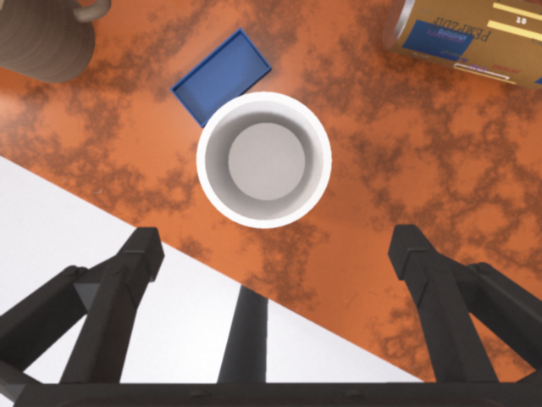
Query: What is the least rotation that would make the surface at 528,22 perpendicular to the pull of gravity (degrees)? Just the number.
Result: 6
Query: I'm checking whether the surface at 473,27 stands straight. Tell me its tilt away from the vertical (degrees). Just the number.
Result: 70
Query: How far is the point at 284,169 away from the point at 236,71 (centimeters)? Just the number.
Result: 9
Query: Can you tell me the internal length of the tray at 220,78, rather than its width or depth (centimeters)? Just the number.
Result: 8
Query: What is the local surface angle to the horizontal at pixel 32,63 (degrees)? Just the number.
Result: 90
